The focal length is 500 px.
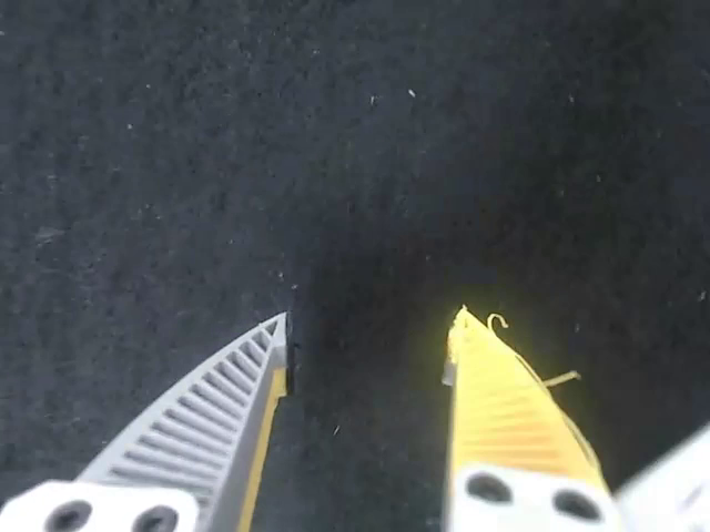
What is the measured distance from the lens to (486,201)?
0.458 feet

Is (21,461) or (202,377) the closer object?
(202,377)

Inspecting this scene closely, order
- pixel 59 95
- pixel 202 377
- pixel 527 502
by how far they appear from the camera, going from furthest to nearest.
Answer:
pixel 59 95 > pixel 202 377 > pixel 527 502

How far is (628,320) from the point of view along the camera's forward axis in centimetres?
14.5

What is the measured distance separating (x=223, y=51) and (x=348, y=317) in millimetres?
79

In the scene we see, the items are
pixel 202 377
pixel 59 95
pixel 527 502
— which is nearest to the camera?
pixel 527 502

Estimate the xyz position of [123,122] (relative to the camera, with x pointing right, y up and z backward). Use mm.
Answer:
(-58, 36, -134)

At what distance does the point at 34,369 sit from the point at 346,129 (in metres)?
0.107

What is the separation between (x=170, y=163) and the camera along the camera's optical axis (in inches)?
5.32

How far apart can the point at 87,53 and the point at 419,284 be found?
107mm

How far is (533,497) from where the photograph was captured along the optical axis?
70mm

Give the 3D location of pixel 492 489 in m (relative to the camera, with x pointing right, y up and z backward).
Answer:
(0.022, -0.034, -0.074)

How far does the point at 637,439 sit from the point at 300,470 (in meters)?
0.098

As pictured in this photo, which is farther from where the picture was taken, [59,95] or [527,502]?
[59,95]

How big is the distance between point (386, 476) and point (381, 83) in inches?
4.35

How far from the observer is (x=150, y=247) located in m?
0.137

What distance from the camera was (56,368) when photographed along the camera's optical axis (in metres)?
0.138

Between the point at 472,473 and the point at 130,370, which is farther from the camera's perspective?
the point at 130,370

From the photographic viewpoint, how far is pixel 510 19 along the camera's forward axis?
0.444 ft

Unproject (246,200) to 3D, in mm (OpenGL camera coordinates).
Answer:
(-26, 16, -137)

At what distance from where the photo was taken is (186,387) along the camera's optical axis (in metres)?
0.098

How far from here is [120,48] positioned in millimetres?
132

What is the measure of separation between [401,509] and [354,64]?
0.414 feet
